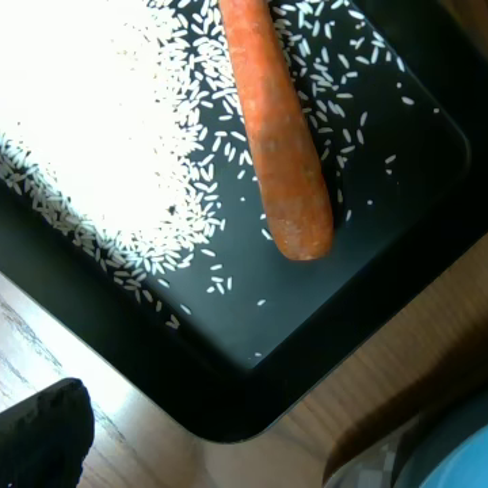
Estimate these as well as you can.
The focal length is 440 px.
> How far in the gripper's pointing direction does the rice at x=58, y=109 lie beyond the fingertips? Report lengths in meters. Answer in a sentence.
In the pointing direction, the distance still to close between the jaws and the rice at x=58, y=109 is 0.127 m.
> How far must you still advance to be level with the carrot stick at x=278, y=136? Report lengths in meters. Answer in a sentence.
In the pointing direction, the distance still to close between the jaws and the carrot stick at x=278, y=136 is 0.108 m.
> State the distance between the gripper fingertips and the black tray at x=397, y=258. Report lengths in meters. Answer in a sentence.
The distance from the fingertips to the black tray at x=397, y=258 is 0.126 m.
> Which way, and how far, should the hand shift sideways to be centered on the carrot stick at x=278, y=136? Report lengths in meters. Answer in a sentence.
The left-right offset of the carrot stick at x=278, y=136 with respect to the end effector is 0.005 m to the left.
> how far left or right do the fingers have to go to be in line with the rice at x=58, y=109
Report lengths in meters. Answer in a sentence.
Centering the tool tip on the rice at x=58, y=109 calls for a sideways translation of 0.101 m to the left.
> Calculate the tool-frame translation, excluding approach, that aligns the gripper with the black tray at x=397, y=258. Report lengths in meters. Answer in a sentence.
To line the gripper up with the black tray at x=397, y=258 in its own frame, it should move 0.050 m to the right and 0.025 m down.
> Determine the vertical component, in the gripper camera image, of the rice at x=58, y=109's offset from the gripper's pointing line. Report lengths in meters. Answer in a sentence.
Seen from the wrist camera, the rice at x=58, y=109 sits off the gripper axis vertically, at 0.041 m up.
